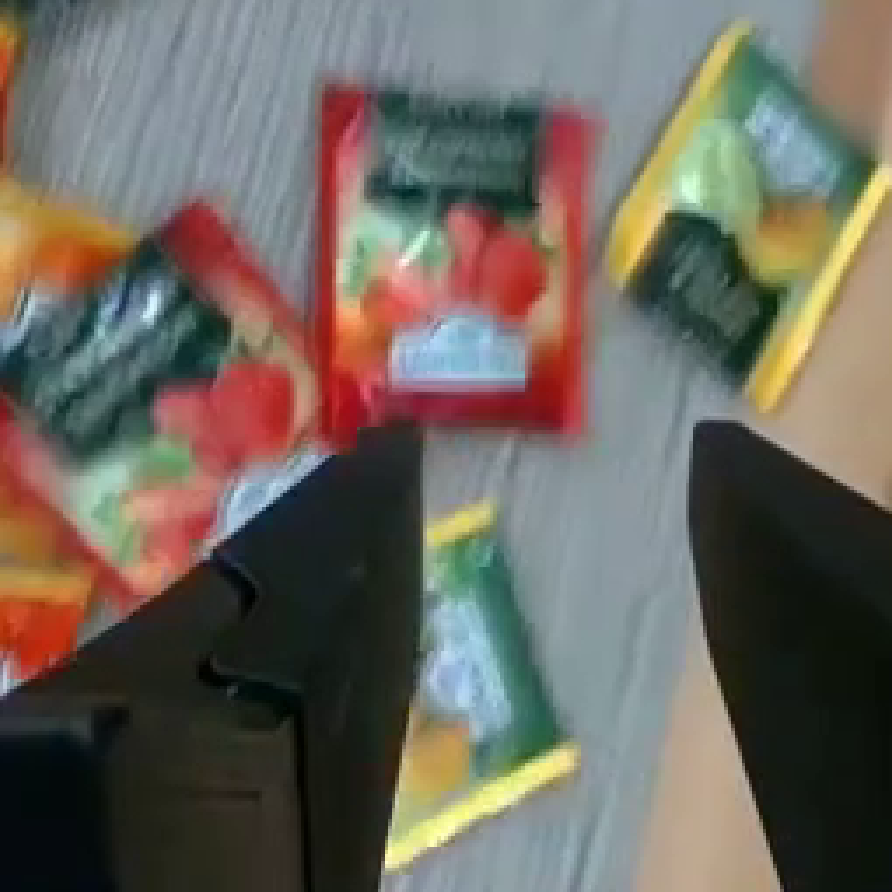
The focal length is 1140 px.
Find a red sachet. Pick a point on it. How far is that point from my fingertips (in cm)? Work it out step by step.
Where the fingertips would meet: at (581, 480), depth: about 11.0 cm
Red sachet: at (452, 257), depth: about 25.4 cm
Ahead = object depth - fingertip depth = 25.4 - 11.0 = 14.4 cm
Right of the fingertips: about -1.5 cm
Down from the fingertips: about -2.5 cm
Distance = sqrt(ahead^2 + right^2 + down^2) = sqrt(14.4^2 + (-1.5)^2 + (-2.5)^2) = 14.7 cm
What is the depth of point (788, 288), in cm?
29.2
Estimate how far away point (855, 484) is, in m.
0.304
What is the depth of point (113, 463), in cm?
22.2
